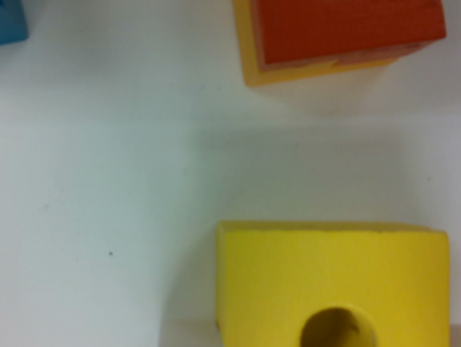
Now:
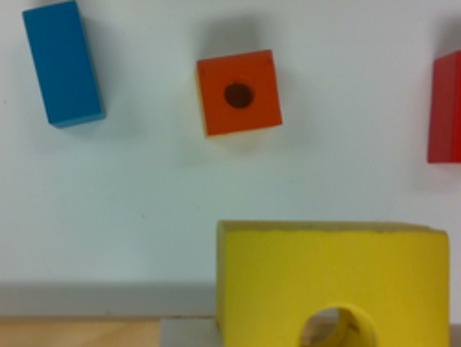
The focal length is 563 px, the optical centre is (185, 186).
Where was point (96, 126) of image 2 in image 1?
[8, 53]
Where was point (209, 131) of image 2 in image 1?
[265, 57]
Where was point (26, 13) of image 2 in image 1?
out of view
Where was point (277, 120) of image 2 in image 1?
[433, 30]
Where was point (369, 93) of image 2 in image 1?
out of view
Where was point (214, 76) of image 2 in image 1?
out of view
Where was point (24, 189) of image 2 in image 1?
out of view
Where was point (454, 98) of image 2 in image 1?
out of view
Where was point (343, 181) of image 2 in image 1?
out of view
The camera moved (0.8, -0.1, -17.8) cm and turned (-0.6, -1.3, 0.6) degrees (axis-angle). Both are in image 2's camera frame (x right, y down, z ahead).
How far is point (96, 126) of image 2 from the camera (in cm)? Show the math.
Match in image 1: (8, 53)
Lens distortion: small
Corrected for the turn = (8, 53) rotated by (0.6, 1.3, -0.6) degrees = (20, 49)
Shift in y = 49 - 126 = -77 px
Pixels from centre = 49 - 186 = -137 px
Depth = (focal length * move down - pixels from centre * move ahead) / shift = (563 * (-0.1) - (-137) * (-17.8)) / (-77) = (-56.3 - 2438.6) / (-77) = -2494.9 / (-77) = 32.4 cm
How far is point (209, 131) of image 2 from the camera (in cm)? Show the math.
Match in image 1: (265, 57)
Lens distortion: small
Corrected for the turn = (265, 57) rotated by (0.6, 1.3, -0.6) degrees = (277, 49)
Shift in y = 49 - 131 = -82 px
Pixels from centre = 49 - 186 = -137 px
Depth = (focal length * move down - pixels from centre * move ahead) / shift = (563 * (-0.1) - (-137) * (-17.8)) / (-82) = (-56.3 - 2438.6) / (-82) = -2494.9 / (-82) = 30.4 cm
